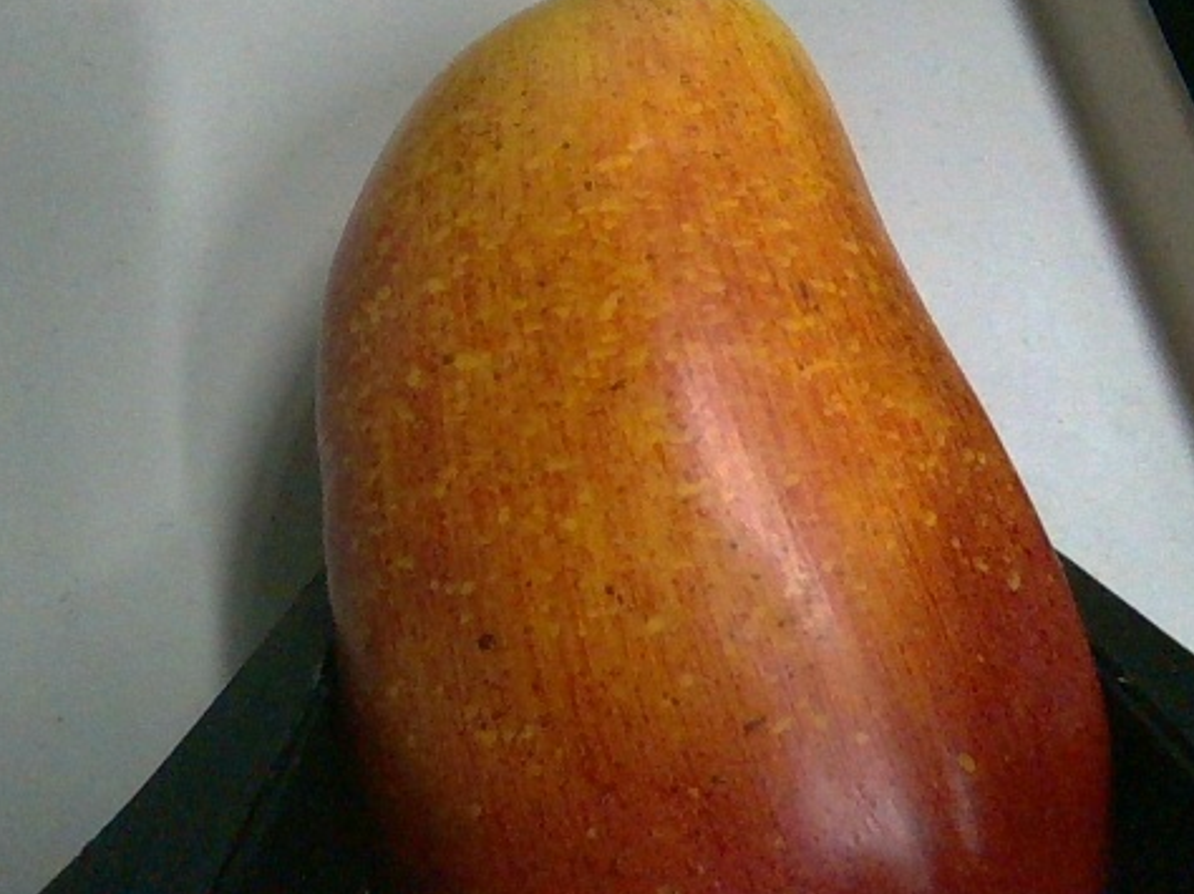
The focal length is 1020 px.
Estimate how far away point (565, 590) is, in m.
0.062
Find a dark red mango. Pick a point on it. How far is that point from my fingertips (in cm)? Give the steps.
Where the fingertips would meet: at (686, 584), depth ~ 10.0 cm
Dark red mango: at (701, 509), depth ~ 6.3 cm
Forward = object depth - fingertip depth = 6.3 - 10.0 = -3.7 cm
Right of the fingertips ~ -0.2 cm
Down from the fingertips ~ -1.3 cm
Distance = sqrt(forward**2 + right**2 + down**2) = sqrt((-3.7)**2 + (-0.2)**2 + (-1.3)**2) = 3.9 cm
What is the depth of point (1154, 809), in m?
0.073
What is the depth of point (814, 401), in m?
0.067
